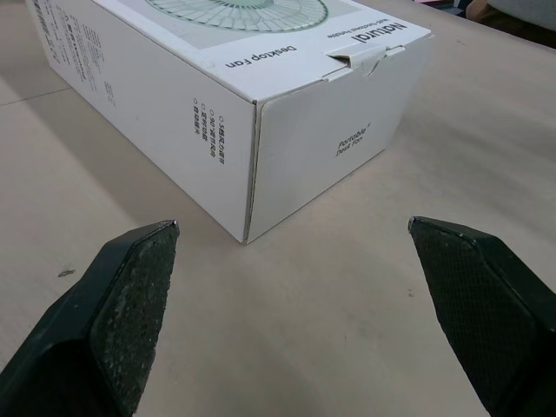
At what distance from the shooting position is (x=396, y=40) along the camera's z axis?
0.185 meters

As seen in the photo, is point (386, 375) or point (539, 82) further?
point (539, 82)

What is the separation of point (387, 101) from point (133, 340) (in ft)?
0.608

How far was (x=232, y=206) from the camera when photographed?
16.6cm

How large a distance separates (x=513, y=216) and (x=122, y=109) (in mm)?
260

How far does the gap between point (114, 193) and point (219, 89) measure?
0.098 meters

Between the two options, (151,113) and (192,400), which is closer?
(192,400)

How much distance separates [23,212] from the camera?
0.171m

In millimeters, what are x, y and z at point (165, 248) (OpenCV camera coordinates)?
(-30, 11, 89)

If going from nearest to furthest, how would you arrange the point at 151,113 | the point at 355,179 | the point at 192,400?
1. the point at 192,400
2. the point at 151,113
3. the point at 355,179

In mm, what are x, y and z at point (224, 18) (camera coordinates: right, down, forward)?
(-28, -97, 173)

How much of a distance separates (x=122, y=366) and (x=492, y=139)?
325 millimetres

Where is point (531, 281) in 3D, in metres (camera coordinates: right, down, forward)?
(0.048, 0.014, 0.064)

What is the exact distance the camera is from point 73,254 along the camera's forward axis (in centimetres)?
15.9

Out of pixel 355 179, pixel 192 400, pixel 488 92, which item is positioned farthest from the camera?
pixel 488 92

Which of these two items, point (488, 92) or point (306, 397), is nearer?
point (306, 397)

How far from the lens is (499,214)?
0.222 meters

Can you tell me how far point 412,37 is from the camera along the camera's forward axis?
0.628 feet

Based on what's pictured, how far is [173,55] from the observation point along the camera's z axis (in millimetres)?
144

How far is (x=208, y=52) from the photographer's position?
0.463 ft

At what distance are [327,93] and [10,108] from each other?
0.225 metres

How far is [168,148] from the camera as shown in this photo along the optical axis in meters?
0.186

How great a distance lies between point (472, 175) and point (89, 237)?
0.830 ft
